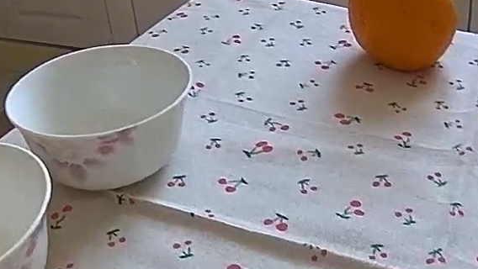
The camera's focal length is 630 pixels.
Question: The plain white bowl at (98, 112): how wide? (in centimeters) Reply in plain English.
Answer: The plain white bowl at (98, 112) is roughly 10.0 cm across.

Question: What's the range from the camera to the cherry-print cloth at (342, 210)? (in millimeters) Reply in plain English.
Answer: The cherry-print cloth at (342, 210) appears at a camera distance of 332 mm.

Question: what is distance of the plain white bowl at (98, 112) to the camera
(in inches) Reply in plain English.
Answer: The plain white bowl at (98, 112) sits 15.8 in from the camera.

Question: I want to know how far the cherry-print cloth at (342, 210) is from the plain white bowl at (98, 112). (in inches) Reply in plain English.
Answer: A string stretched from the cherry-print cloth at (342, 210) to the plain white bowl at (98, 112) would measure 6.6 in.

